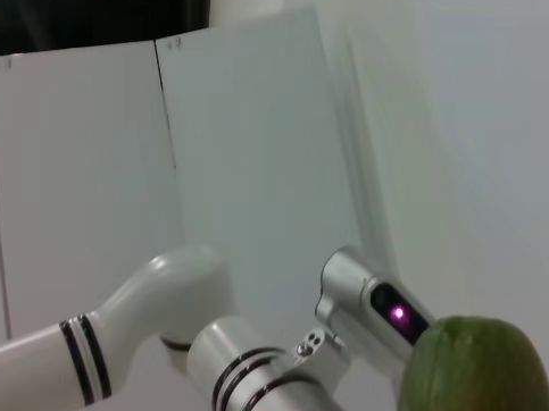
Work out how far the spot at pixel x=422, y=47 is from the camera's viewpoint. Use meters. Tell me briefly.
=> Looks like 1.01 m.
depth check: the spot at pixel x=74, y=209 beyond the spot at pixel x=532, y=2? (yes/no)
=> yes
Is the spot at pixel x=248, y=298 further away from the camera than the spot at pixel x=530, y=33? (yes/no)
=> yes
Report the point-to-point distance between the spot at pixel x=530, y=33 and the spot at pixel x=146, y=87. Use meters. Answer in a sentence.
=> They're about 0.98 m apart.
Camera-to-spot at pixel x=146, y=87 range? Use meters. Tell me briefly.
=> Somewhere near 1.52 m.
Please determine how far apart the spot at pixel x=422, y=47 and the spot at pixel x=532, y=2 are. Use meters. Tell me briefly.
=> Around 0.31 m.
